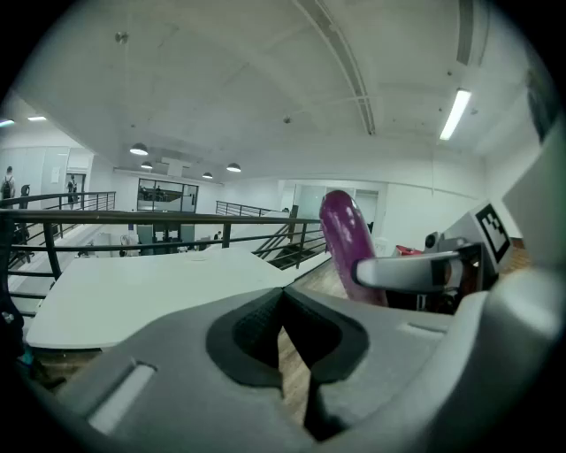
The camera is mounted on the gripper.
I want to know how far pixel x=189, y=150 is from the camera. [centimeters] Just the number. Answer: 493.5
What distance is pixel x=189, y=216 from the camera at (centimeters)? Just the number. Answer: 89.5
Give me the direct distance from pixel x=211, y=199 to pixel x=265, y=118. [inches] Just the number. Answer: 205.9
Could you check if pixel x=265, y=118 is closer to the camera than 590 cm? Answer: Yep
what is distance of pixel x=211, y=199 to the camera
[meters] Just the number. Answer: 6.777
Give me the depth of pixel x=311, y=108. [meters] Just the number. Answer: 2.619
